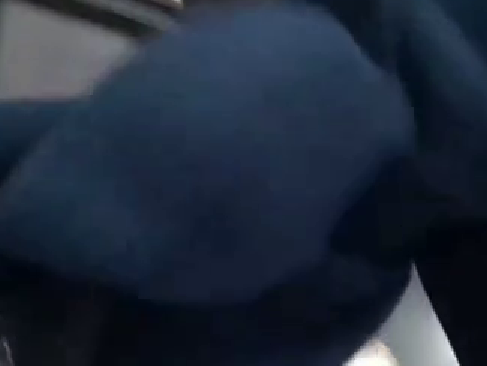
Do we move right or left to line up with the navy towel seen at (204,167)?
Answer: For alignment with the navy towel seen at (204,167), the direction of travel is left.
